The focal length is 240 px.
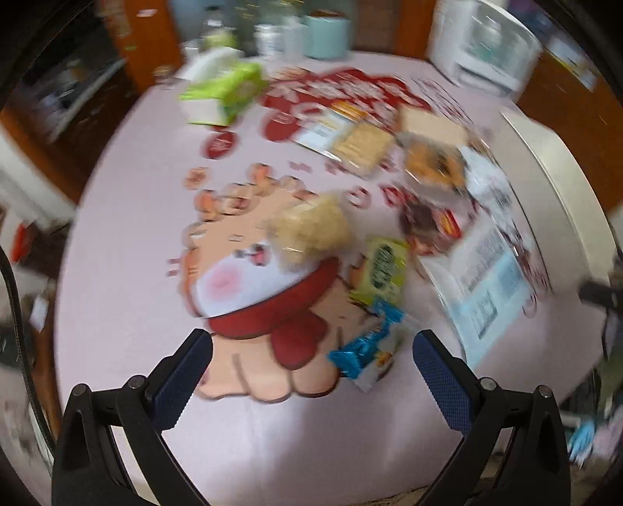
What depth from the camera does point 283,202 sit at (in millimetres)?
267

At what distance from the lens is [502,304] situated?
19.6cm

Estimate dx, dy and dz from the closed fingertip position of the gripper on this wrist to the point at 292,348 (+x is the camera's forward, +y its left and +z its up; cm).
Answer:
(8.0, 1.6, -4.3)

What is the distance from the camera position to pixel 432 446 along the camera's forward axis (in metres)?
0.167

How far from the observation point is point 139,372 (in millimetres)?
196

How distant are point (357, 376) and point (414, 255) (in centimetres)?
14.0

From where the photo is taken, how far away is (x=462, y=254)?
0.198 m

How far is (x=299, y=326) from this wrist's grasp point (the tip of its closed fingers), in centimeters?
9.1

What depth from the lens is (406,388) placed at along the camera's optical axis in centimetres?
19.4

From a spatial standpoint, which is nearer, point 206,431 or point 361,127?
point 206,431

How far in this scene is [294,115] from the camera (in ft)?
1.088

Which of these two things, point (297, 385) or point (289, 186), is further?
point (289, 186)

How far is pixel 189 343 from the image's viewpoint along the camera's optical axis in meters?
0.090

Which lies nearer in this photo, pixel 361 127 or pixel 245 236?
pixel 245 236

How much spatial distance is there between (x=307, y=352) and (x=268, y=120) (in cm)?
33.7

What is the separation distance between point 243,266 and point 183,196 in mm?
138

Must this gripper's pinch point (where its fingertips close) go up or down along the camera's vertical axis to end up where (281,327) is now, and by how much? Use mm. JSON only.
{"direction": "down", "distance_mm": 25}

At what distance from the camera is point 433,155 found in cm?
24.4

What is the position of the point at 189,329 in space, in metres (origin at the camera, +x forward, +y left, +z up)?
(0.216, 0.122, -0.066)

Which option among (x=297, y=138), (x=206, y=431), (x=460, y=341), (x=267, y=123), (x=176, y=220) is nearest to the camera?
(x=206, y=431)

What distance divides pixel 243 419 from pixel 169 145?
0.411 m

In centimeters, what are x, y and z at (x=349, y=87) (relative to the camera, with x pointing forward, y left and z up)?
(37.2, -7.9, 34.6)

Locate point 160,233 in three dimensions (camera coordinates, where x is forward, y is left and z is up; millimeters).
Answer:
(256, 187, 38)

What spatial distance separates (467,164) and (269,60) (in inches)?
20.91

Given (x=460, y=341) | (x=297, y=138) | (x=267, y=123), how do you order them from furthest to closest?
(x=267, y=123) → (x=297, y=138) → (x=460, y=341)

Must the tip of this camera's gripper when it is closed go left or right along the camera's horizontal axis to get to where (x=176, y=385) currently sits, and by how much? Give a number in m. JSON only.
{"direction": "left", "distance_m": 0.050}

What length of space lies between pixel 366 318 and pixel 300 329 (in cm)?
6.4
